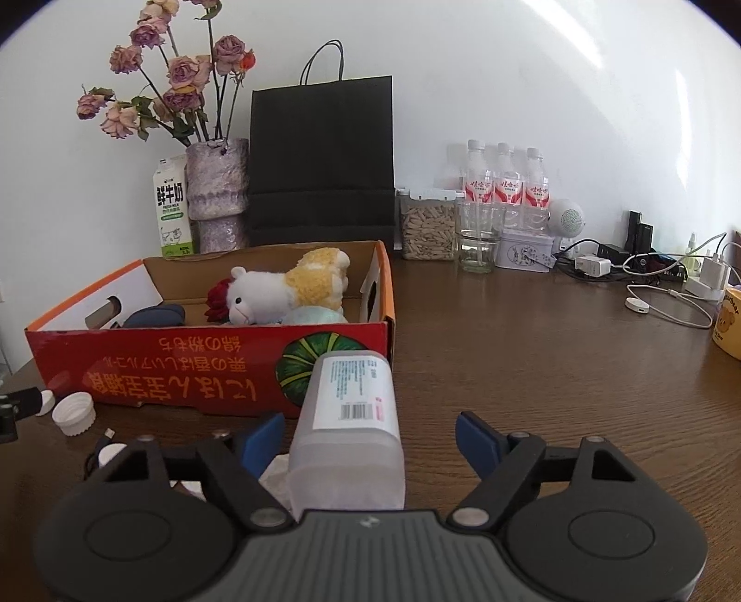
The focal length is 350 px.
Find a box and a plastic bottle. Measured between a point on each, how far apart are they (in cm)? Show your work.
Box: pixel (173, 224), depth ~ 59.7 cm
Plastic bottle: pixel (346, 460), depth ~ 11.0 cm
Difference in the image plane ~ 47.7 cm
Depth difference = 59.7 - 11.0 = 48.7 cm
Distance = sqrt(difference in the image plane**2 + depth difference**2) = sqrt(47.7**2 + 48.7**2) = 68.2 cm
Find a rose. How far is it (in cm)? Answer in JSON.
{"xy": [225, 63], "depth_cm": 39.3}
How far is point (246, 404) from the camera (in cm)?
21.9
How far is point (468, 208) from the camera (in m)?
0.538
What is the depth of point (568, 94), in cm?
51.4
